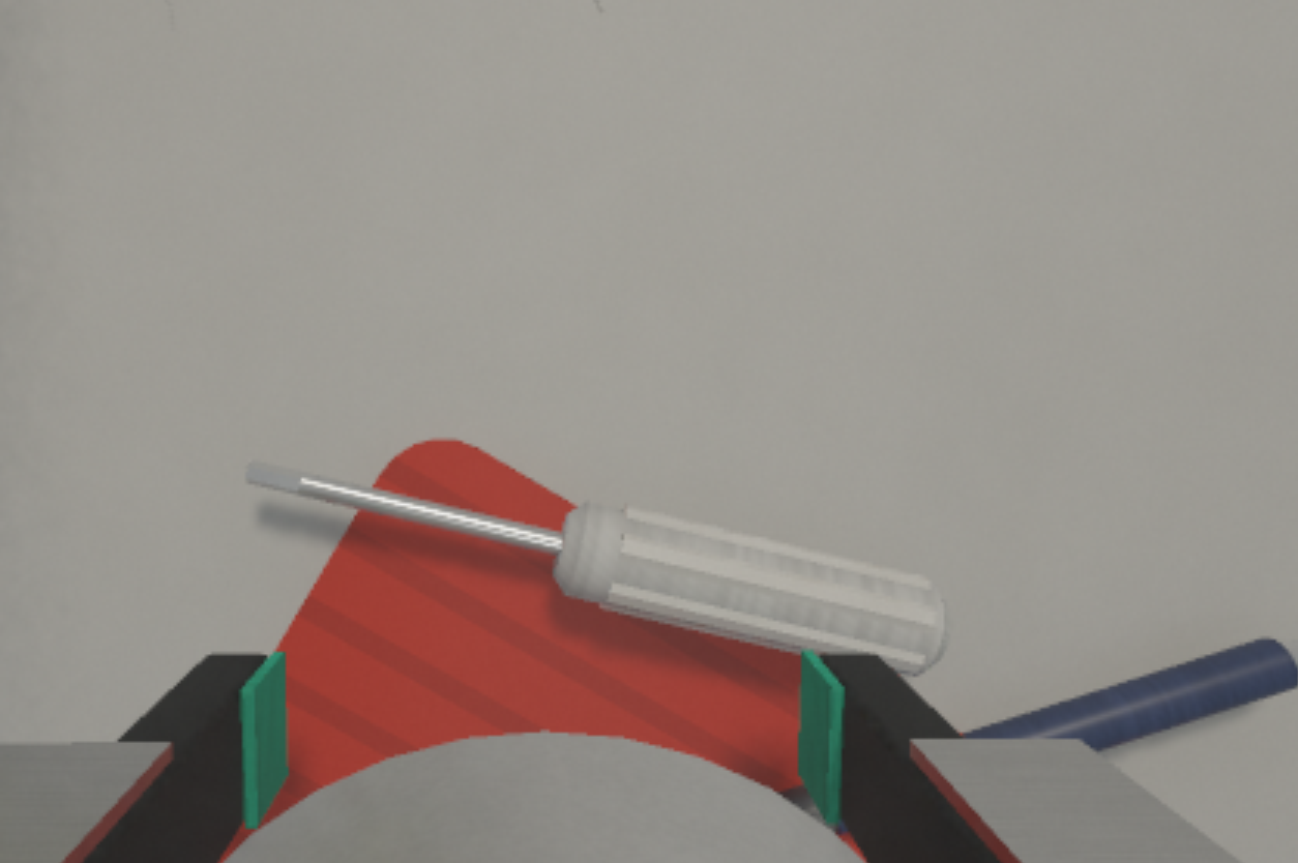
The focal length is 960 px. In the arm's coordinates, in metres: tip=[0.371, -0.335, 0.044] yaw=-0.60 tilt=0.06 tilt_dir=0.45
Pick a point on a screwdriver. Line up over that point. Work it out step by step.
Screwdriver: at (690, 575)
Where the gripper would land: (539, 655)
Error right in the picture ~ 0.027 m
Error up in the picture ~ 0.019 m
Picture right, in the arm's axes = (cos(yaw), sin(yaw)) = (cos(-0.60), sin(-0.60)) = (0.825, -0.565)
Picture up, in the arm's axes = (-sin(yaw), cos(yaw)) = (0.565, 0.825)
Move = error right * picture right + error up * picture up = 0.027 * (0.825, -0.565) + 0.019 * (0.565, 0.825) = (0.033, 0.000) m
New position = tip + move = (0.371, -0.335) + (0.033, 0.000) = (0.404, -0.335) m
Distance to move = sqrt(0.033**2 + 0.000**2) = 0.033 m
Lined up before moving (within 0.02 m)? 0.033 >= 0.02, so no
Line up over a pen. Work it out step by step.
Pen: at (1153, 700)
Where the gripper would land: (539, 655)
Error right in the picture ~ 0.120 m
Error up in the picture ~ -0.007 m
Picture right, in the arm's axes = (cos(yaw), sin(yaw)) = (cos(-0.60), sin(-0.60)) = (0.825, -0.565)
Picture up, in the arm's axes = (-sin(yaw), cos(yaw)) = (0.565, 0.825)
Move = error right * picture right + error up * picture up = 0.120 * (0.825, -0.565) + (-0.007) * (0.565, 0.825) = (0.095, -0.074) m
New position = tip + move = (0.371, -0.335) + (0.095, -0.074) = (0.466, -0.409) m
Distance to move = sqrt(0.095**2 + (-0.074)**2) = 0.120 m
Lined up before moving (within 0.02 m)? 0.120 >= 0.02, so no
